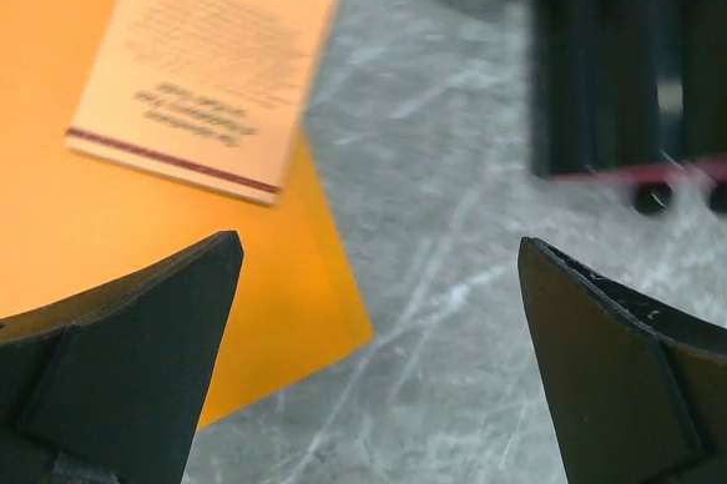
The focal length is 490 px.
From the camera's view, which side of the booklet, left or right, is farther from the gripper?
left
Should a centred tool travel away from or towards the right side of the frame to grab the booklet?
away from
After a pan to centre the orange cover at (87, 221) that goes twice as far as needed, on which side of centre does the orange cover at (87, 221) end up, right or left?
right
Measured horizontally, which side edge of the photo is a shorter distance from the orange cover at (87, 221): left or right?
left
